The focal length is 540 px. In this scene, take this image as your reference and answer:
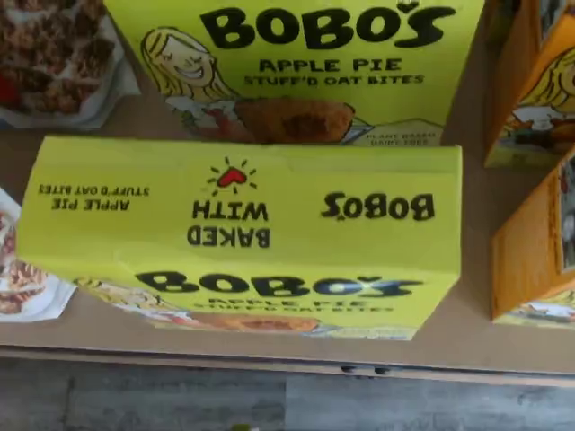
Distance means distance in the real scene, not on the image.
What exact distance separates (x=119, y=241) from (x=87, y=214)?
16 millimetres

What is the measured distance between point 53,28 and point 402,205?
0.224 m

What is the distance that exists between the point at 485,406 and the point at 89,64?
35.21 inches

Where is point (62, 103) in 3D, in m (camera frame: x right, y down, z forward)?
(-0.146, -0.076, 0.342)

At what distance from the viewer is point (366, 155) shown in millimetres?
189

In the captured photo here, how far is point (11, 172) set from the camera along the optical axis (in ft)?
1.215

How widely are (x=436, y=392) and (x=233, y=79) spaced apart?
0.858 meters

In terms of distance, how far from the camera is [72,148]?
20.1 centimetres

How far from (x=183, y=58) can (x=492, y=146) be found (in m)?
0.180

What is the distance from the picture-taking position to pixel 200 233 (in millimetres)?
186

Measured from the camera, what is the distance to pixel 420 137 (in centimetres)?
31.1

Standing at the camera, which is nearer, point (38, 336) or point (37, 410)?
point (38, 336)

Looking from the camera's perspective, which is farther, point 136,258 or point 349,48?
point 349,48

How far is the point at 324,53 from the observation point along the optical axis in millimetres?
242

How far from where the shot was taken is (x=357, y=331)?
0.944ft

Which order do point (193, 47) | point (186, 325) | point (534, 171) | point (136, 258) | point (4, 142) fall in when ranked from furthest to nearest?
point (4, 142) → point (534, 171) → point (186, 325) → point (193, 47) → point (136, 258)

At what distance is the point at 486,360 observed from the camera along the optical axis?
30.7cm

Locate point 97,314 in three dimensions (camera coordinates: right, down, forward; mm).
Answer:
(-124, 56, 341)

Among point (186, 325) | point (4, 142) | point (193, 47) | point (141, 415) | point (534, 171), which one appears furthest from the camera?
point (141, 415)

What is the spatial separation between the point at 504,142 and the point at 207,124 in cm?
16.9

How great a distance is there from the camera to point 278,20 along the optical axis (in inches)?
8.80

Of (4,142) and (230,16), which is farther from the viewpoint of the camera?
(4,142)

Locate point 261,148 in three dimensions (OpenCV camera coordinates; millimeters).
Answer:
(-12, -28, 194)
